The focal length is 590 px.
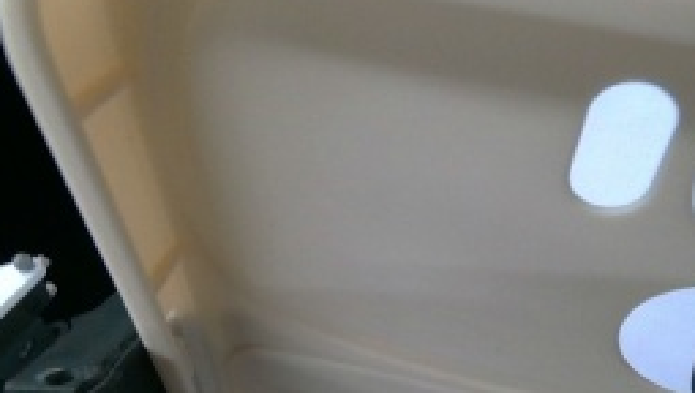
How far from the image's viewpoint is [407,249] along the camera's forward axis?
0.07 m

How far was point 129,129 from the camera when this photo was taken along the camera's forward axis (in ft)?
0.23

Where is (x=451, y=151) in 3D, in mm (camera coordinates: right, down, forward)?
(11, -5, 63)

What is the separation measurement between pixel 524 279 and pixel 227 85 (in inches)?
1.60

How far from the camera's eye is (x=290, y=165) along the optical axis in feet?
0.23

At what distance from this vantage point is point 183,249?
0.08m

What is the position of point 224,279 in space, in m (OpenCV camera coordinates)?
(-0.016, 0.011, 0.081)

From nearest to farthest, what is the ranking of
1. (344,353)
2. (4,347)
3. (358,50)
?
(358,50)
(344,353)
(4,347)

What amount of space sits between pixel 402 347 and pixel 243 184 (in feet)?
0.10

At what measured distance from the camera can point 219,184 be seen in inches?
2.91

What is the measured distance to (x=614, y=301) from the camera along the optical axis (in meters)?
0.07

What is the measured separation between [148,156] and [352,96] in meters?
0.03

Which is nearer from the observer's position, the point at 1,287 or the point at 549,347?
the point at 549,347

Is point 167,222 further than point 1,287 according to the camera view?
No

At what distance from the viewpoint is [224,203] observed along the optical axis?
0.07 metres

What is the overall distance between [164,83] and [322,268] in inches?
1.12

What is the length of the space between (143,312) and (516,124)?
5.0cm

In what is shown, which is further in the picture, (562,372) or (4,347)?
(4,347)

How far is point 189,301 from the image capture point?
8.1cm

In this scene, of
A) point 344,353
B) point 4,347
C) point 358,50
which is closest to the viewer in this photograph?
point 358,50

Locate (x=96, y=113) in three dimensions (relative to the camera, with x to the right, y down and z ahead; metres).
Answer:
(-0.026, -0.009, 0.065)

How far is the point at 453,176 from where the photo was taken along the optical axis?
6.5cm

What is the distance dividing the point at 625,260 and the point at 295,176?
0.04 m
